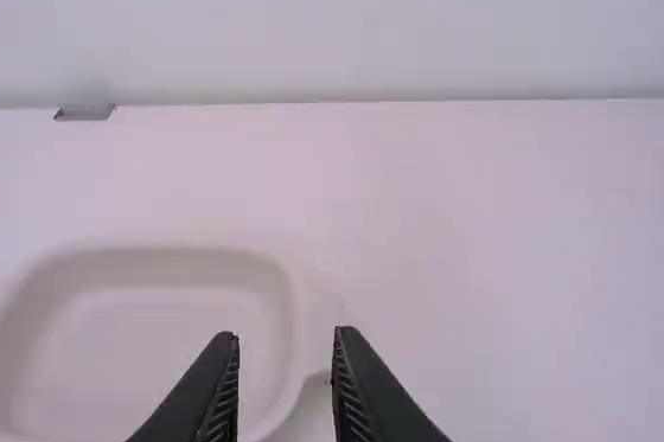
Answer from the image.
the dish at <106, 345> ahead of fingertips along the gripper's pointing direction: 6.0 inches
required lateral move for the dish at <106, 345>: left
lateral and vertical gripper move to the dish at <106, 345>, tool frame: 4.6 inches left and 6.0 inches down
